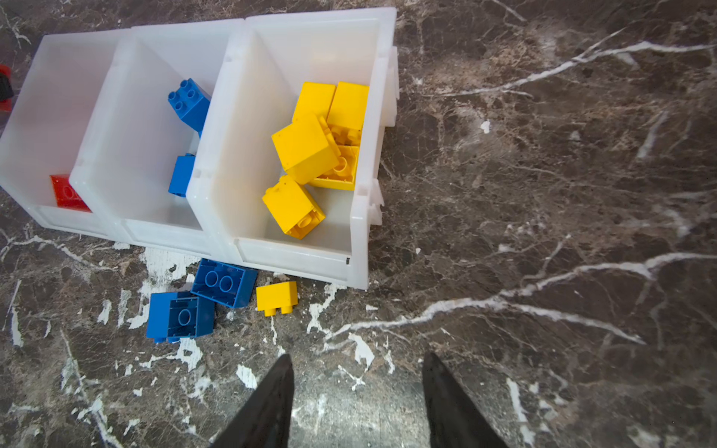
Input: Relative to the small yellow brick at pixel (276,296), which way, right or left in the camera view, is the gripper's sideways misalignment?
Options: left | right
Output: right
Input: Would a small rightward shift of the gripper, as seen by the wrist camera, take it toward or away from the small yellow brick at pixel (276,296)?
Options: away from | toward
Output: away from
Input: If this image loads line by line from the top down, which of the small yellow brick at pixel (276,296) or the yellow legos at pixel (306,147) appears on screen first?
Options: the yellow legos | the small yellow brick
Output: the yellow legos
